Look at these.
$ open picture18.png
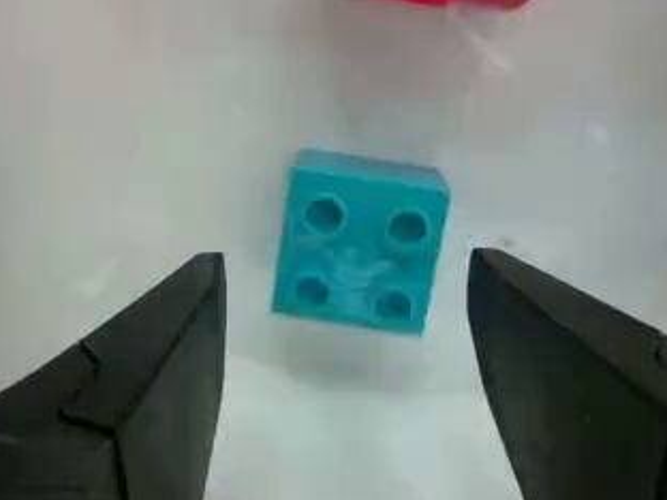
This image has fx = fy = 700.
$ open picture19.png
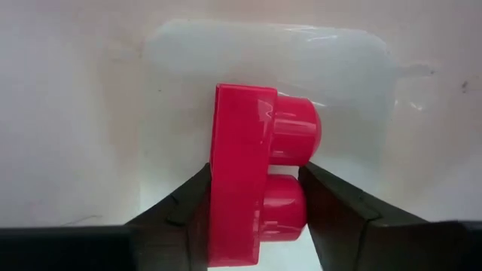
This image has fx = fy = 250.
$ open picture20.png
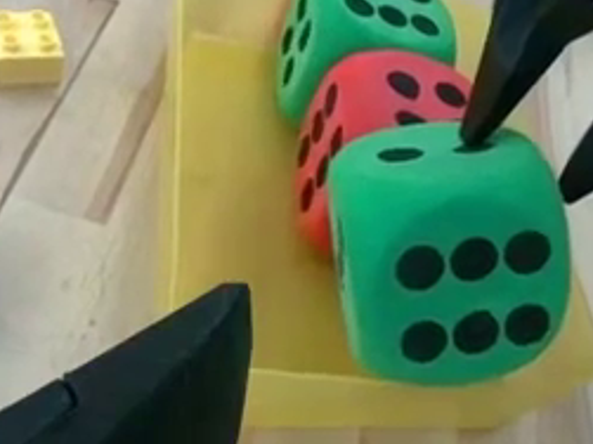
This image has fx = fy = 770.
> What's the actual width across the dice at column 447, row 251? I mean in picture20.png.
3.3 in
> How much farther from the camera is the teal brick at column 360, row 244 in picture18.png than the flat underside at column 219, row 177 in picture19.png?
2.4 in
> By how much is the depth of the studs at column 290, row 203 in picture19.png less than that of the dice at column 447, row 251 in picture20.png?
7.0 in
